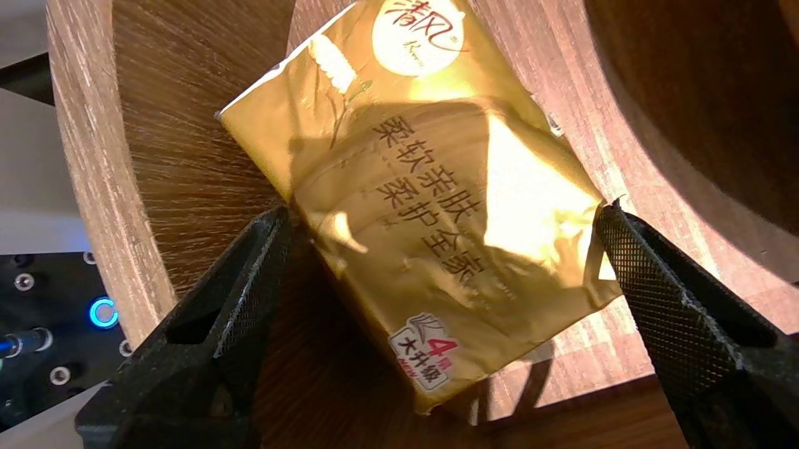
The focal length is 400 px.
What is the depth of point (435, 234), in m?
0.122
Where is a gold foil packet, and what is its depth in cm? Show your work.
Location: (389, 128)
Endpoints: (323, 27), (538, 344)
Apparent size = √((538 − 323)² + (344 − 27)²) = 383 px
Physical size ≈ 12.5 cm
Depth = focal length × physical size / apparent size = 400 × 12.5 / 383 = 13.1 cm
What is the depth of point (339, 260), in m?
0.127
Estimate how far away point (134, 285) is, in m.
0.112
